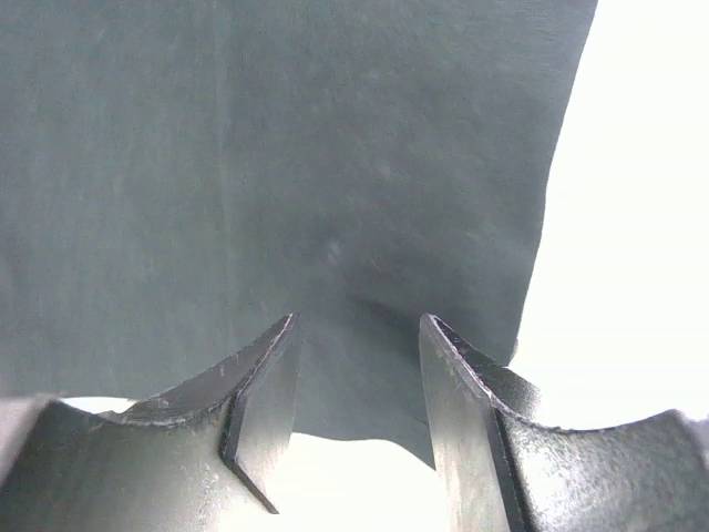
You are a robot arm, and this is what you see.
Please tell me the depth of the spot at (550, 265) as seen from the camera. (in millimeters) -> 160 mm
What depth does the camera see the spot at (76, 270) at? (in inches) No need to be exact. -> 8 in
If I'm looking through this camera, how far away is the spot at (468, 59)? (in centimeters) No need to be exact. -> 14 cm
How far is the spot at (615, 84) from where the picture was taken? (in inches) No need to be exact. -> 5 in
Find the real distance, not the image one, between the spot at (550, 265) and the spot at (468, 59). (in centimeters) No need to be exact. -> 8 cm
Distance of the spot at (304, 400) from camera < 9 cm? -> No
